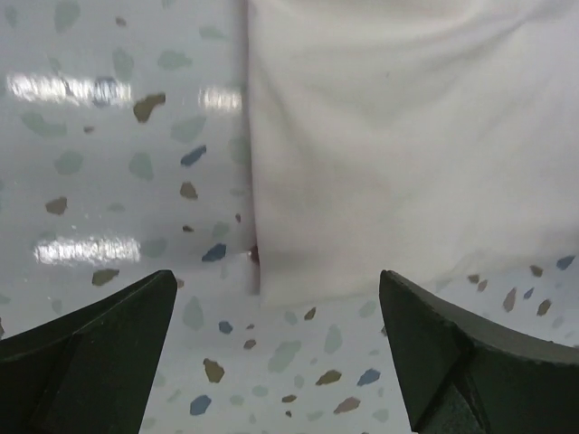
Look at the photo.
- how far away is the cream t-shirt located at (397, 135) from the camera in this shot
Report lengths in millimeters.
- ~225 millimeters
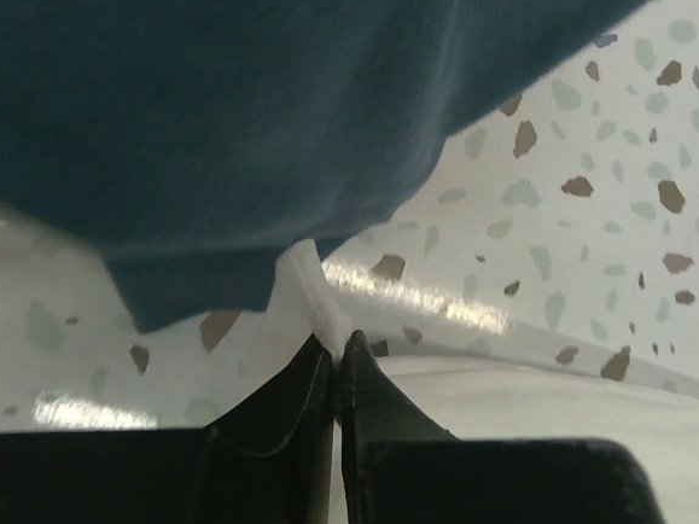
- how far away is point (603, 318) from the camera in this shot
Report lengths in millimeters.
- ~248 millimeters
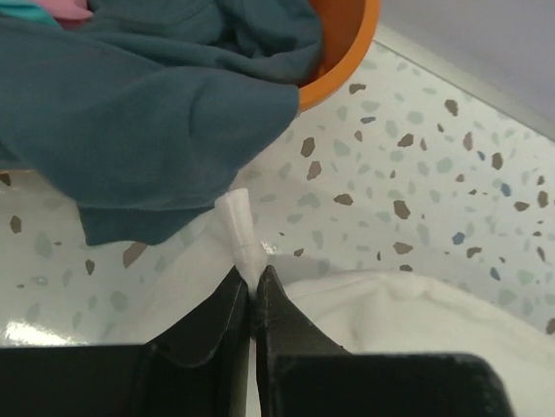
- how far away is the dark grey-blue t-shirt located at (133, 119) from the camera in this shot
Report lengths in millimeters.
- ~155 millimeters
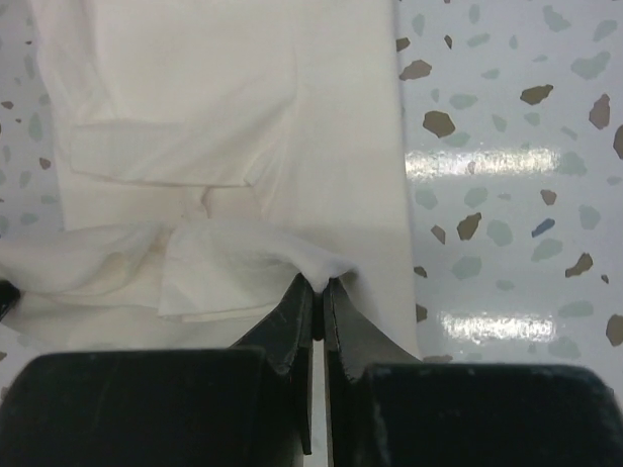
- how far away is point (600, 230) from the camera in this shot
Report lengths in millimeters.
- ~244 millimeters
